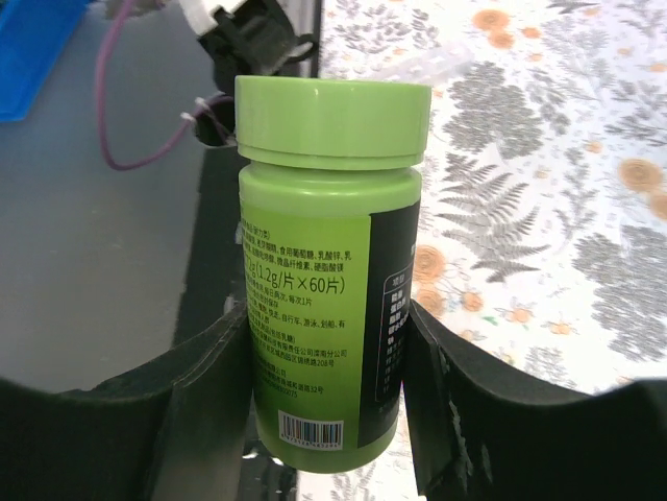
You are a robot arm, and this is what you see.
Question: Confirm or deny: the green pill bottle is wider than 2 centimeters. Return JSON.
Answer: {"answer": true}

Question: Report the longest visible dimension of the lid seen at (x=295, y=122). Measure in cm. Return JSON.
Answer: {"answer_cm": 4.5}

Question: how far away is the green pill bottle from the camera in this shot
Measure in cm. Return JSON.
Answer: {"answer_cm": 9.1}

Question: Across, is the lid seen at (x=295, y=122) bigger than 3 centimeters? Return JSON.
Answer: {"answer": false}

